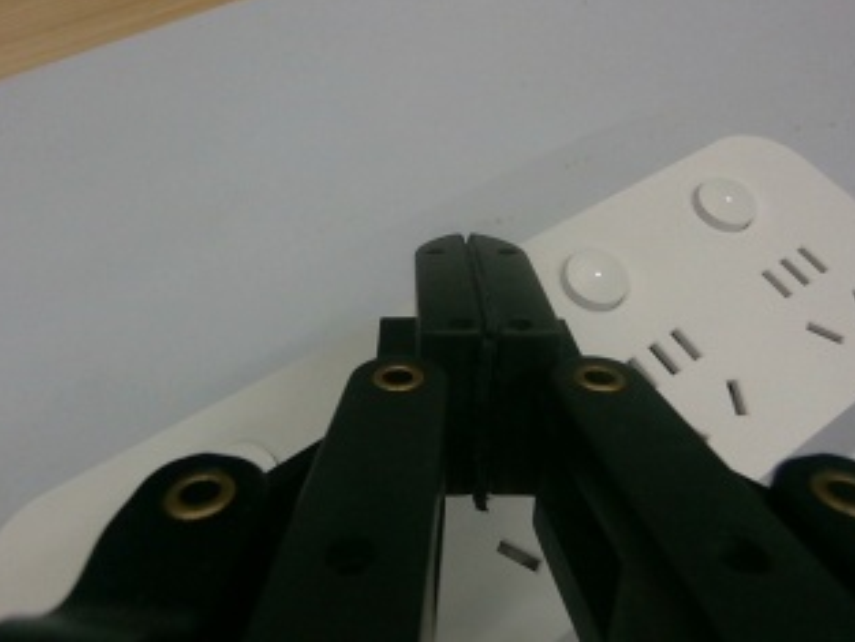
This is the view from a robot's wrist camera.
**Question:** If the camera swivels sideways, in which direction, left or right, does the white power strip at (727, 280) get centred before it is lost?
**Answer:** Right

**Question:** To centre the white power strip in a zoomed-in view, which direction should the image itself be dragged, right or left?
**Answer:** Left

